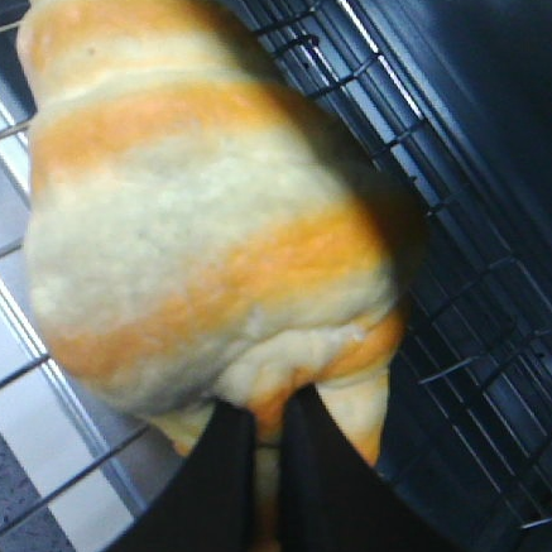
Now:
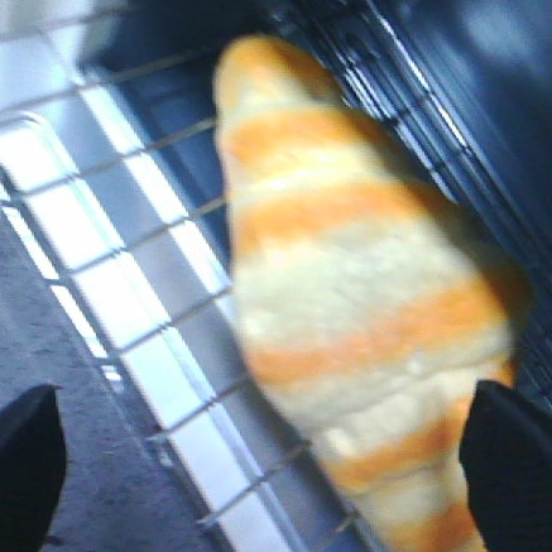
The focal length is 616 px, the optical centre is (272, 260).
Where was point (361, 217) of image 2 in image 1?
[178, 127]
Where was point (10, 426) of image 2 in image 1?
on the gripper
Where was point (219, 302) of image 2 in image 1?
hidden
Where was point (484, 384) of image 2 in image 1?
on the gripper
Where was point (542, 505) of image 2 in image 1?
on the gripper
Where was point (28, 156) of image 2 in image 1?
out of view
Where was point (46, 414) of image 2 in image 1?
on the gripper
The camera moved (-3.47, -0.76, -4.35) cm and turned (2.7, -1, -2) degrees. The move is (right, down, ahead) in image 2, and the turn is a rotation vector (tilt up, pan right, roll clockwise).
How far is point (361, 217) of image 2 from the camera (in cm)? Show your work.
In image 1: (178, 127)
Lens distortion: small
With the camera's turn undone = (178, 127) rotated by (-2.7, 1, 2) degrees = (194, 154)
Disparity in x = 194 - 361 = -167 px
Pixels from centre = 194 - 272 = -78 px
Depth = (focal length × move right - pixels from centre × move ahead) / disparity = (616 × (-3.47) - (-78) × (-4.35)) / (-167) = (-2137.52 - 339.3) / (-167) = -2476.82 / (-167) = 14.8 cm
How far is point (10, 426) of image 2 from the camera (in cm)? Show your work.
In image 1: it moves with the camera, so can't triangulate
Estimated depth ≈ 9.6 cm
